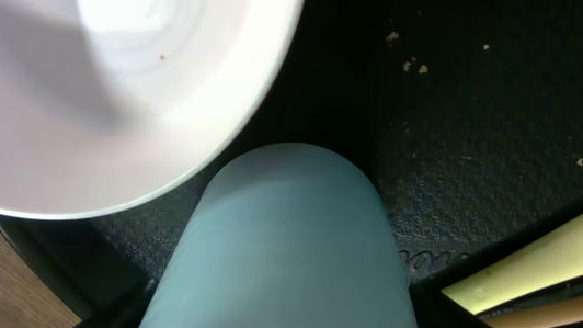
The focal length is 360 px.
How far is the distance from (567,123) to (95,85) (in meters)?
0.158

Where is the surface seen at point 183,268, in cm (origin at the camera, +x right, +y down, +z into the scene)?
(-2.4, 2.4, 7.9)

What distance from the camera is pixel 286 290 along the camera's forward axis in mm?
67

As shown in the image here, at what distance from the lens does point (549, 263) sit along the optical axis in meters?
0.124

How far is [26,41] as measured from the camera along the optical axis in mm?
114

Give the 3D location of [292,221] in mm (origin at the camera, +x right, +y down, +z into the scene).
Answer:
(0, 14, 85)

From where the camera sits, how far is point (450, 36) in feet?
0.366

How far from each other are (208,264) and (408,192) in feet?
0.258

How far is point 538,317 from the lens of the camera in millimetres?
131

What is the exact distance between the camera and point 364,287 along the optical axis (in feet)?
0.238

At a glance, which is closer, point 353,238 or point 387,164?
point 353,238

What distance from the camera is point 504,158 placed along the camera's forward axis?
121 mm

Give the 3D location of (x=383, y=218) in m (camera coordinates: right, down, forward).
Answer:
(0.028, 0.017, 0.111)

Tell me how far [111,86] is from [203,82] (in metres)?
0.034

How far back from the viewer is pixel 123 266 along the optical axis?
5.39 inches

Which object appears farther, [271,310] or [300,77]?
[300,77]

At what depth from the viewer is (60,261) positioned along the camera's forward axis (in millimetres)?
125

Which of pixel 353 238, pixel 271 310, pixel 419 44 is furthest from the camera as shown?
pixel 419 44

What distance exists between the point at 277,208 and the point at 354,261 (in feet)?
0.074

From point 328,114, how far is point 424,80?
33 millimetres

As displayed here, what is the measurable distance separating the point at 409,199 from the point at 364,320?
0.070 meters

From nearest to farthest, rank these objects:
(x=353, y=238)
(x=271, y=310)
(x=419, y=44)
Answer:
1. (x=271, y=310)
2. (x=353, y=238)
3. (x=419, y=44)
